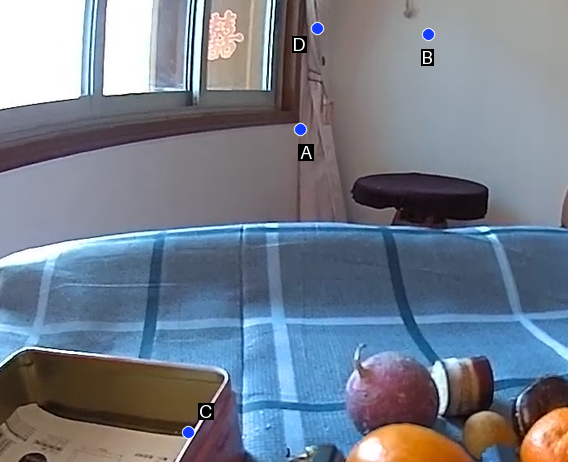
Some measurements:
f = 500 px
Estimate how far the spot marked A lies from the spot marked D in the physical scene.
0.52 m

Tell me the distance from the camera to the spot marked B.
2.38 m

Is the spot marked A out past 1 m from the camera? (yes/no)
yes

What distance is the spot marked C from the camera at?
0.26 m

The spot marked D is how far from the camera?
2.33 m

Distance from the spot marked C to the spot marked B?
2.53 m

